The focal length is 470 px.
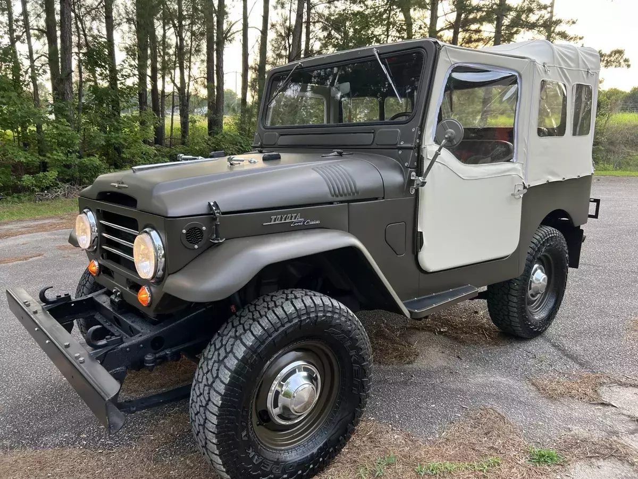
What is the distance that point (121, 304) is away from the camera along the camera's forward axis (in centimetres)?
263

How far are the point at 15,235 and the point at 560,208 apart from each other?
771cm

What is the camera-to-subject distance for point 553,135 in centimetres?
353

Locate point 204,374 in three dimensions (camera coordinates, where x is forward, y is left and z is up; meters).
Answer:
(2.01, 0.49, -0.58)

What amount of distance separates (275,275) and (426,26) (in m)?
13.8

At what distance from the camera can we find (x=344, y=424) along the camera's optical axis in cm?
237

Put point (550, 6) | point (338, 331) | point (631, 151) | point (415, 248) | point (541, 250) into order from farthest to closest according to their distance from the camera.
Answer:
point (631, 151)
point (550, 6)
point (541, 250)
point (415, 248)
point (338, 331)

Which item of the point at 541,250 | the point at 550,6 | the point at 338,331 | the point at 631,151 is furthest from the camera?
the point at 631,151

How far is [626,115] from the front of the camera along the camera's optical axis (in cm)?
2258

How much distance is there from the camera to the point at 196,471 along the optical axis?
2285 millimetres

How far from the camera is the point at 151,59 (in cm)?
1605

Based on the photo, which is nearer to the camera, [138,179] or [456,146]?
[138,179]

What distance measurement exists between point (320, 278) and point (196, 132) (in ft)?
54.5

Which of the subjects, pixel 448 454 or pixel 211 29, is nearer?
pixel 448 454

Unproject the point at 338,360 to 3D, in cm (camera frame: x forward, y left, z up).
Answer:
(234, -10, -61)

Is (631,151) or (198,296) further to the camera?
(631,151)

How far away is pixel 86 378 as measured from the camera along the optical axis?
1.90 meters

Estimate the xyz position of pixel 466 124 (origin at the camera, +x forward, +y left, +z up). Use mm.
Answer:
(3094, -973, 759)

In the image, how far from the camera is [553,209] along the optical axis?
373 centimetres

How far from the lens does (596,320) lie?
4.22 meters

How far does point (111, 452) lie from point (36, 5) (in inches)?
626

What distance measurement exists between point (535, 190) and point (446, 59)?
1303 mm

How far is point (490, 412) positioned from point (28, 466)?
2.51 metres
